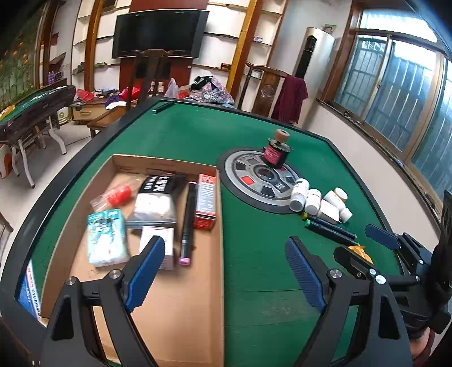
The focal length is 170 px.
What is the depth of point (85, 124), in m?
1.74
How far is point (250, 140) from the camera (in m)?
0.51
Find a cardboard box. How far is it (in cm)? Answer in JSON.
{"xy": [179, 320], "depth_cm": 14.9}
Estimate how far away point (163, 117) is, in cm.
51.4
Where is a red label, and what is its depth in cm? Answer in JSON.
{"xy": [272, 154], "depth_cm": 40.1}
